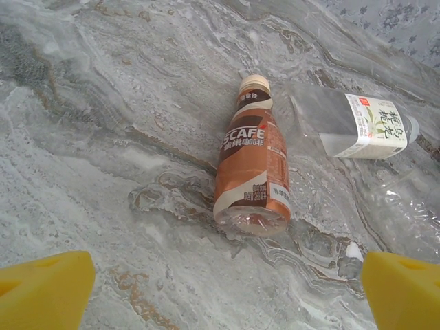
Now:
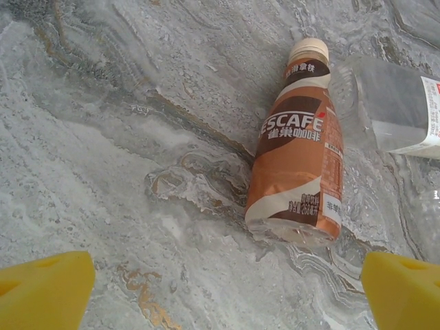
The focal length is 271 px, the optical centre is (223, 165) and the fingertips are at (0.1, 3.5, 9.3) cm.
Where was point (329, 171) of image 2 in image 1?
[273, 166]
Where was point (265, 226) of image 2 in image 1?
[230, 219]
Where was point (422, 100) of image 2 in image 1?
[348, 110]
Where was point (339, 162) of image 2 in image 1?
[281, 160]
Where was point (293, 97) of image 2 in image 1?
[241, 118]
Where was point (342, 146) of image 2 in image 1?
[284, 148]
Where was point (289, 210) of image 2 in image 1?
[245, 199]
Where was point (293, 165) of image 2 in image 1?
[244, 165]
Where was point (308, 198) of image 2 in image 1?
[258, 187]
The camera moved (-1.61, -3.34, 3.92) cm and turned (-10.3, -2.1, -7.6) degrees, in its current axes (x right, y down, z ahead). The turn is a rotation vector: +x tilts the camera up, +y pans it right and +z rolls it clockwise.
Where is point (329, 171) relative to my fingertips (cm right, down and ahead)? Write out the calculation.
Same point in image 1: (273, 166)
Lens distortion: small
Without the rotation = (273, 166) rotated by (10.3, 2.1, 7.6) degrees = (287, 124)
Disparity in y = 124 - 171 = -47 px
Pixels from centre = 124 - 165 = -41 px
Depth = (focal length · move down - pixels from centre · move ahead) / disparity = (271 · (-3.34) - (-41) · 3.92) / (-47) = (-905.14 - (-160.72)) / (-47) = -744.42 / (-47) = 15.8 cm
Right of the camera = (x - centre x) · depth / focal length = (329 - 223) · 15.8 / 271 = 6.2 cm
Down from the camera = (y - centre y) · depth / focal length = (171 - 165) · 15.8 / 271 = 0.3 cm
From the fingertips = (right, down, depth) - fingertips = (6.2, 0.3, 15.8) - (0.1, 3.5, 9.3) = (6.1, -3.2, 6.5) cm
Is that point where the fingertips would close? no
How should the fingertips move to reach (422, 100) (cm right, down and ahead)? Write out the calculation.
Same point in image 1: (348, 110)
Lens distortion: small
Without the rotation = (348, 110) rotated by (10.3, 2.1, 7.6) degrees = (377, 75)
Disparity in x = 377 - 422 = -45 px
Pixels from centre = 377 - 223 = 154 px
Depth = (focal length · move right - pixels from centre · move ahead) / disparity = (271 · (-1.61) - 154 · 3.92) / (-45) = (-436.31 - 603.68) / (-45) = -1039.99 / (-45) = 23.1 cm
Right of the camera ≈ 17.2 cm
Down from the camera ≈ -5.7 cm
From the fingertips = (right, down, depth) - fingertips = (17.2, -5.7, 23.1) - (0.1, 3.5, 9.3) = (17.1, -9.2, 13.8) cm
Is that point where the fingertips would close? no
